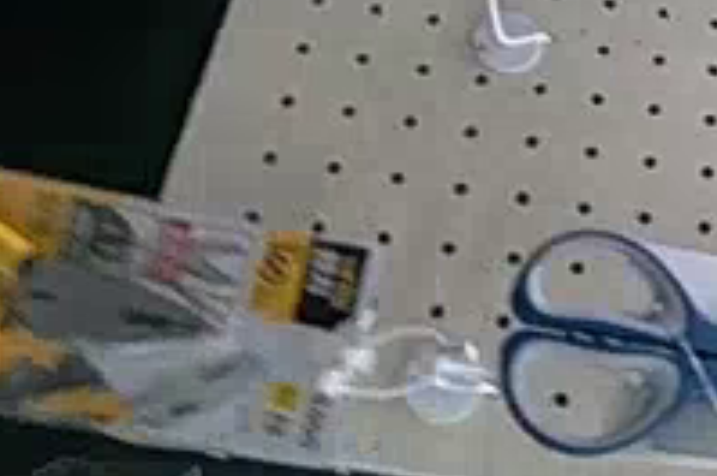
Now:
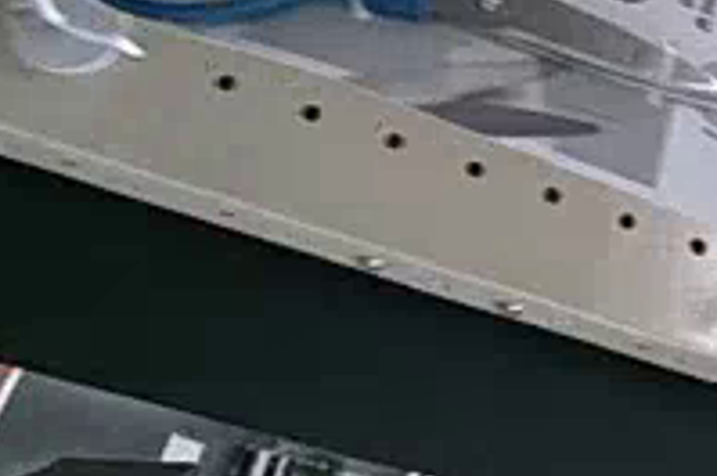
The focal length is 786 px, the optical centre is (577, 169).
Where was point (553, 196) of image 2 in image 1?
out of view
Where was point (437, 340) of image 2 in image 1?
out of view
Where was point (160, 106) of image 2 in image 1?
[520, 433]
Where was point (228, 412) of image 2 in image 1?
out of view
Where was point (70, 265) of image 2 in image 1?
out of view
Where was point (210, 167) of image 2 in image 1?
out of view
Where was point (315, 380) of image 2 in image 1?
out of view
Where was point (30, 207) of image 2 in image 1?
out of view
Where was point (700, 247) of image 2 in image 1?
out of view
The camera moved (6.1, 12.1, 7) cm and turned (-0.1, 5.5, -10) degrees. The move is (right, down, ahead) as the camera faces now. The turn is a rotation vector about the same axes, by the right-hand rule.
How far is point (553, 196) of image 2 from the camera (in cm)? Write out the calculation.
Match in image 1: out of view, so can't triangulate
Estimated depth ≈ 28.3 cm
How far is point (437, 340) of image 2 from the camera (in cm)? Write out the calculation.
Match in image 1: out of view, so can't triangulate
Estimated depth ≈ 28.5 cm
